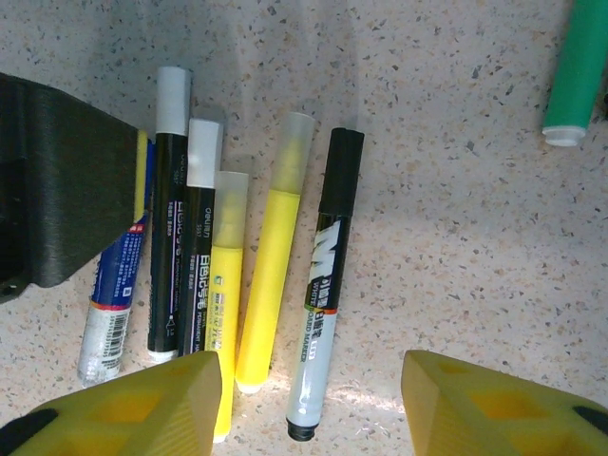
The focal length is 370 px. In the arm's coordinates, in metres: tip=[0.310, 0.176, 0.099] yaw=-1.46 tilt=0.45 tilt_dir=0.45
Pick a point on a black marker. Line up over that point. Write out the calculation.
Black marker: pixel (324, 304)
Where the gripper would land: (336, 303)
Gap right in the picture ≈ -0.005 m
Gap up in the picture ≈ 0.001 m
Picture right, in the arm's axes = (cos(yaw), sin(yaw)) = (cos(-1.46), sin(-1.46)) = (0.111, -0.994)
Picture up, in the arm's axes = (-sin(yaw), cos(yaw)) = (0.994, 0.111)
Move = gap right * picture right + gap up * picture up = -0.005 * (0.111, -0.994) + 0.001 * (0.994, 0.111) = (0.000, 0.005) m
New position = tip + move = (0.310, 0.176) + (0.000, 0.005) = (0.310, 0.181) m
Distance to move = sqrt(0.000^2 + 0.005^2) = 0.005 m
Lined up before moving (within 0.02 m)? 0.005 < 0.02, so yes
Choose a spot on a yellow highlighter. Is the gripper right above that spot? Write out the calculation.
Yellow highlighter: pixel (271, 275)
Where the gripper would land: (336, 303)
Gap right in the picture ≈ -0.030 m
Gap up in the picture ≈ 0.012 m
Picture right, in the arm's axes = (cos(yaw), sin(yaw)) = (cos(-1.46), sin(-1.46)) = (0.111, -0.994)
Picture up, in the arm's axes = (-sin(yaw), cos(yaw)) = (0.994, 0.111)
Move = gap right * picture right + gap up * picture up = -0.030 * (0.111, -0.994) + 0.012 * (0.994, 0.111) = (0.009, 0.031) m
New position = tip + move = (0.310, 0.176) + (0.009, 0.031) = (0.319, 0.207) m
Distance to move = sqrt(0.009^2 + 0.031^2) = 0.032 m
Lined up (within 0.02 m)? 0.032 >= 0.02, so no
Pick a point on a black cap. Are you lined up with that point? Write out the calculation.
Black cap: pixel (342, 172)
Where the gripper would land: (336, 303)
Gap right in the picture ≈ 0.003 m
Gap up in the picture ≈ 0.058 m
Picture right, in the arm's axes = (cos(yaw), sin(yaw)) = (cos(-1.46), sin(-1.46)) = (0.111, -0.994)
Picture up, in the arm's axes = (-sin(yaw), cos(yaw)) = (0.994, 0.111)
Move = gap right * picture right + gap up * picture up = 0.003 * (0.111, -0.994) + 0.058 * (0.994, 0.111) = (0.058, 0.003) m
New position = tip + move = (0.310, 0.176) + (0.058, 0.003) = (0.368, 0.179) m
Distance to move = sqrt(0.058^2 + 0.003^2) = 0.058 m
Lined up (within 0.02 m)? 0.058 >= 0.02, so no
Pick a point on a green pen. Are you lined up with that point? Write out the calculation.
Green pen: pixel (578, 71)
Where the gripper would land: (336, 303)
Gap right in the picture ≈ 0.096 m
Gap up in the picture ≈ 0.095 m
Picture right, in the arm's axes = (cos(yaw), sin(yaw)) = (cos(-1.46), sin(-1.46)) = (0.111, -0.994)
Picture up, in the arm's axes = (-sin(yaw), cos(yaw)) = (0.994, 0.111)
Move = gap right * picture right + gap up * picture up = 0.096 * (0.111, -0.994) + 0.095 * (0.994, 0.111) = (0.105, -0.085) m
New position = tip + move = (0.310, 0.176) + (0.105, -0.085) = (0.415, 0.091) m
Distance to move = sqrt(0.105^2 + (-0.085)^2) = 0.135 m
Lined up (within 0.02 m)? 0.135 >= 0.02, so no
